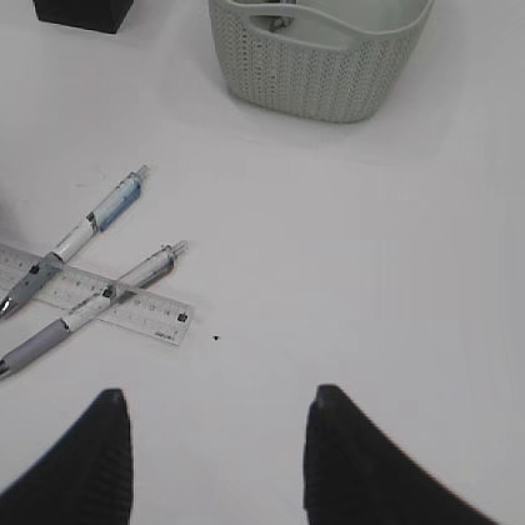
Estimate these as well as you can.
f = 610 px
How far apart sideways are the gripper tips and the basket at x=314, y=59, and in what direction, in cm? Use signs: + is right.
+7.3
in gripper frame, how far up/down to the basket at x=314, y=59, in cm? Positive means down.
-3.5
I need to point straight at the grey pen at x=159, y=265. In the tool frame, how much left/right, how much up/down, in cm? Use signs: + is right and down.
-3.1, +8.4
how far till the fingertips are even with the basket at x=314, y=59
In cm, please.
33.4
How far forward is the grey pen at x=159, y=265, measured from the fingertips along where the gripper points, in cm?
26.3
